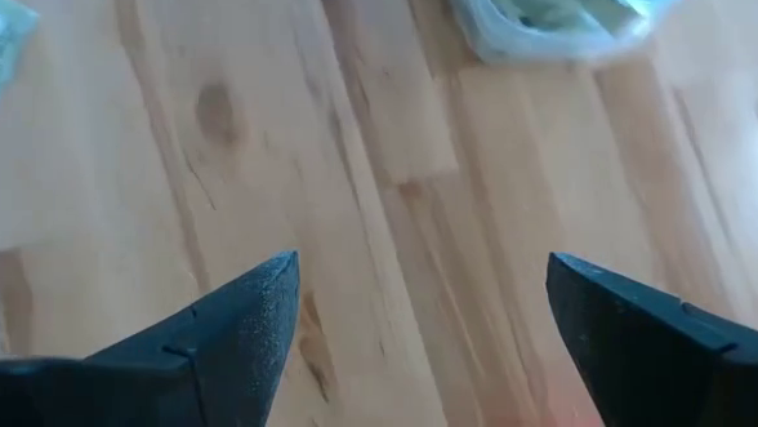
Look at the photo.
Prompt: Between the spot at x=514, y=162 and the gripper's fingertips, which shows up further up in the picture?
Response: The spot at x=514, y=162.

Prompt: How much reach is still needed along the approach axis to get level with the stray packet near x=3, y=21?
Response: About 12.0 cm.

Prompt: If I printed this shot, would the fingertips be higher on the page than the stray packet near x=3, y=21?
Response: No.

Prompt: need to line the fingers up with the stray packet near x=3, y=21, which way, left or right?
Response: Left.

